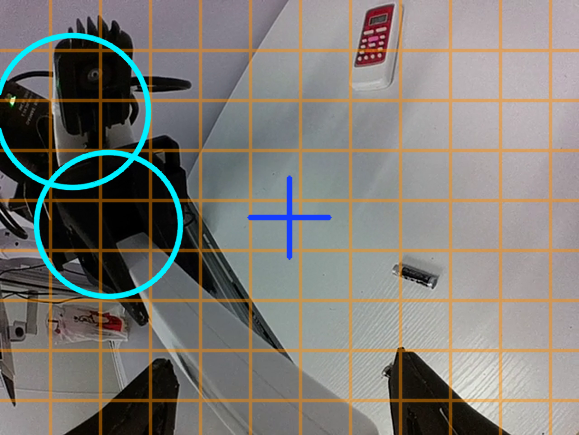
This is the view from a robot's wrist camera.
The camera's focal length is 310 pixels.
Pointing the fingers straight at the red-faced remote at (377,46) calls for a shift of 11.8 centimeters to the right and 12.8 centimeters up.
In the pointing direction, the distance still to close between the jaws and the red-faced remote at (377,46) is 31.8 centimeters.
